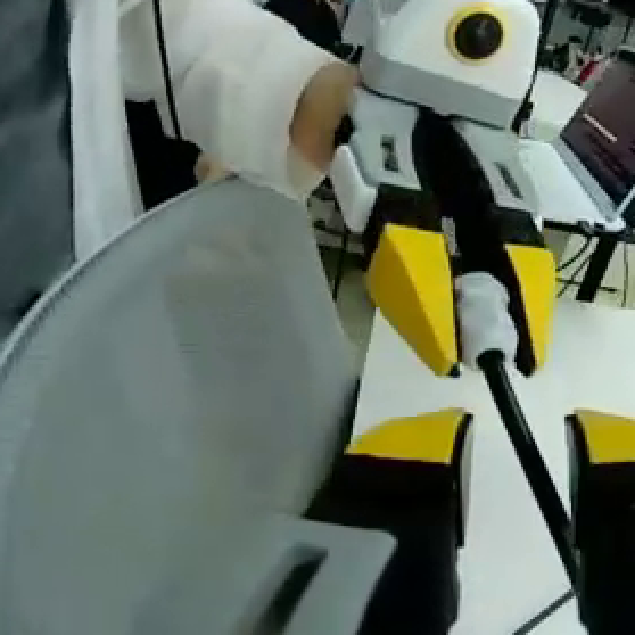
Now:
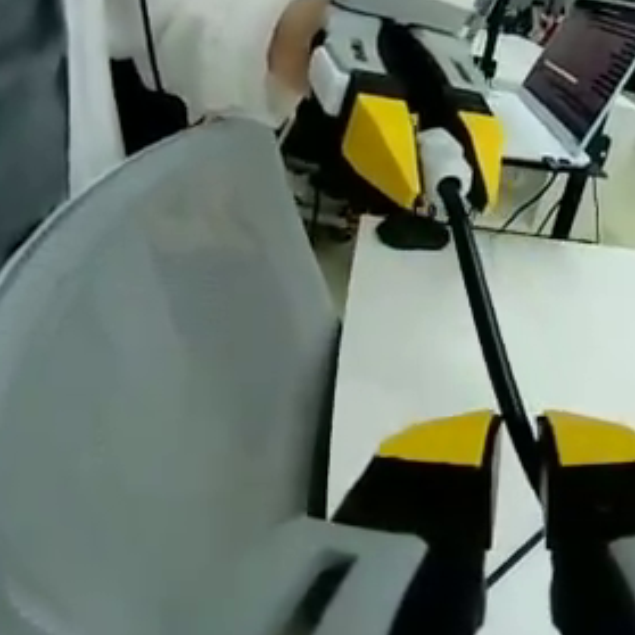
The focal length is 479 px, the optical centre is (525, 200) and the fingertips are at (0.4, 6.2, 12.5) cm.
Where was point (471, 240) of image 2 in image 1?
[513, 400]
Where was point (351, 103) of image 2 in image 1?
[377, 231]
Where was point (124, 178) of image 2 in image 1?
[136, 241]
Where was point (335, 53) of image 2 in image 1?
[361, 156]
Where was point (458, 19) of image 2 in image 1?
[506, 110]
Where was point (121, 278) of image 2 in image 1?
[131, 347]
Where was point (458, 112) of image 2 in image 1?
[504, 244]
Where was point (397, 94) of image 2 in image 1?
[432, 223]
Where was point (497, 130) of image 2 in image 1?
[546, 260]
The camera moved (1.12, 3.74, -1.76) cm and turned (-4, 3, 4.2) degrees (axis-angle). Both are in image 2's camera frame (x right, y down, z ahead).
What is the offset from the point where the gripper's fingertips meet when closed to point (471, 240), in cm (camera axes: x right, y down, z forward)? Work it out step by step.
Match in image 1: (513, 400)
Lens distortion: too large to triangulate
Depth by eye ~ 15.4 cm
Right of the camera = (x - centre x) * depth / focal length = (471 - 525) * 15.4 / 479 = -1.7 cm
Down from the camera = (y - centre y) * depth / focal length = (240 - 200) * 15.4 / 479 = 1.3 cm
From the fingertips = (right, down, depth) - fingertips = (-1.7, 1.3, 15.4) - (0.4, 6.2, 12.5) = (-2.1, -4.9, 2.9) cm
Is that point where the fingertips would close? no
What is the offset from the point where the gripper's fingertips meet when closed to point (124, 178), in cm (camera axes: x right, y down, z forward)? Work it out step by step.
Match in image 1: (136, 241)
Lens distortion: too large to triangulate
Depth by eye ~ 20.6 cm
Right of the camera ~ -23.3 cm
Down from the camera ~ -1.3 cm
From the fingertips = (right, down, depth) - fingertips = (-23.3, -1.3, 20.6) - (0.4, 6.2, 12.5) = (-23.7, -7.5, 8.1) cm
Is that point where the fingertips would close? no
